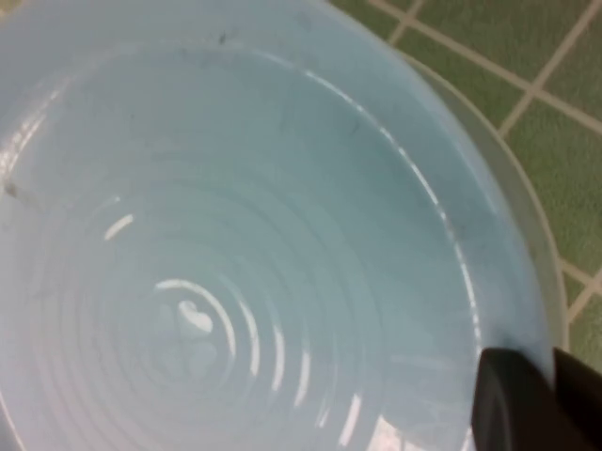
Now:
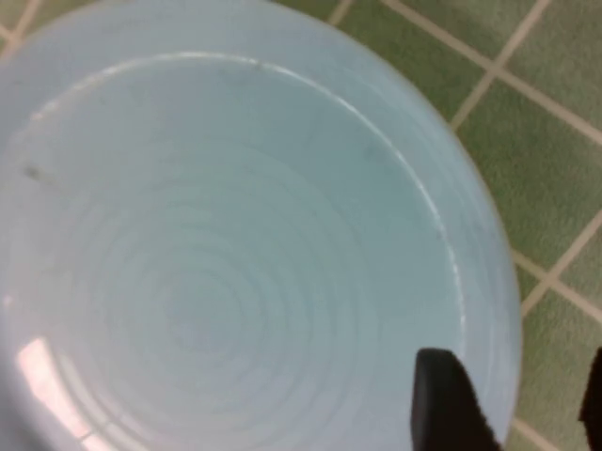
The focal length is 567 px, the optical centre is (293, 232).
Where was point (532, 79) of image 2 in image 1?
[569, 98]
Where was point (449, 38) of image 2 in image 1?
[489, 63]
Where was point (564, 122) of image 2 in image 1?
[601, 136]
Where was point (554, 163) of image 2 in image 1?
[593, 173]
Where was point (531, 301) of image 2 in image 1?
[578, 306]
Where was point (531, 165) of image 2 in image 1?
[572, 176]
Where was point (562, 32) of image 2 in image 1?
[595, 56]
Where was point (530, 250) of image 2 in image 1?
[575, 256]
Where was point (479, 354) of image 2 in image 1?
hidden
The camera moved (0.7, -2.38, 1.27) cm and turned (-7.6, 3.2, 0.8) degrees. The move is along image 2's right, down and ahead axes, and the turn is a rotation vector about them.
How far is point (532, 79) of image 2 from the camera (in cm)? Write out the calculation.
In image 1: (569, 98)
Lens distortion: small
Corrected for the turn = (569, 98) rotated by (7.6, -3.2, -0.8) degrees = (539, 16)
Parallax in y = 16 - 79 = -63 px
Pixels from centre = 16 - 232 = -216 px
Depth = (focal length * move down - pixels from centre * move ahead) / parallax = (567 * (-2.38) - (-216) * 1.27) / (-63) = (-1349.46 - (-274.32)) / (-63) = -1075.14 / (-63) = 17.1 cm
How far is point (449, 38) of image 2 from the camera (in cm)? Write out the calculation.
In image 1: (489, 63)
Lens distortion: small
Corrected for the turn = (489, 63) rotated by (7.6, -3.2, -0.8) degrees = (460, -22)
Parallax in y = -22 - 38 = -60 px
Pixels from centre = -22 - 232 = -254 px
Depth = (focal length * move down - pixels from centre * move ahead) / parallax = (567 * (-2.38) - (-254) * 1.27) / (-60) = (-1349.46 - (-322.58)) / (-60) = -1026.88 / (-60) = 17.1 cm
